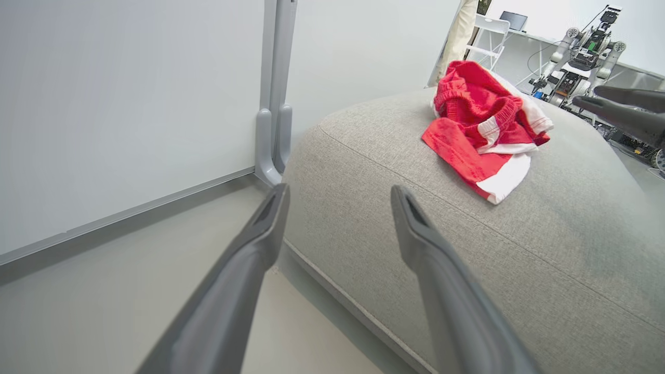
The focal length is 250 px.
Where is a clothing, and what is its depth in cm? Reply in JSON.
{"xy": [490, 126], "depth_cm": 30.7}
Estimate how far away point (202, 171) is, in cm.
55.6
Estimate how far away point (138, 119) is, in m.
0.408
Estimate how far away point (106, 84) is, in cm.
35.3
